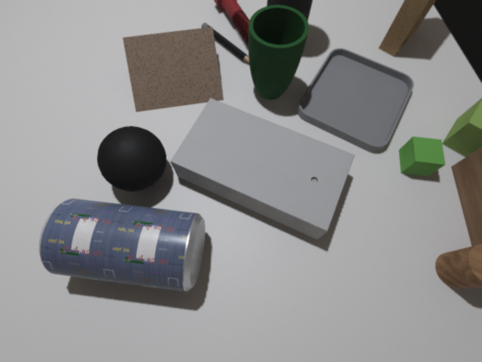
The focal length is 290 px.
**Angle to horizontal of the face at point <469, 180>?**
90°.

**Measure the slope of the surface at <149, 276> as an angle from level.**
52°.

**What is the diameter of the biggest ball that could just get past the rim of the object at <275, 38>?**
5.0 centimetres.

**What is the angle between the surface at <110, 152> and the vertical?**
67°.

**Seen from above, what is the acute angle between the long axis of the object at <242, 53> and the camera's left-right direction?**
46°.

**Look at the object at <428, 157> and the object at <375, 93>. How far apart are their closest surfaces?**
1.6 centimetres.

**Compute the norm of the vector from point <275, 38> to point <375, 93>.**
14.1 centimetres.

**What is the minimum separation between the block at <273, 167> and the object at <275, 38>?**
4.3 centimetres.

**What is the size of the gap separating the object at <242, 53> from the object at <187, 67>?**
1.5 centimetres.

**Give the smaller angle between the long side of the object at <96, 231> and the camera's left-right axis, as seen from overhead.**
7°.

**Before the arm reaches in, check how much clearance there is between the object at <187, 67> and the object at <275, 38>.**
3.9 centimetres.

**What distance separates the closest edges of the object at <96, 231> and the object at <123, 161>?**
1.6 centimetres.

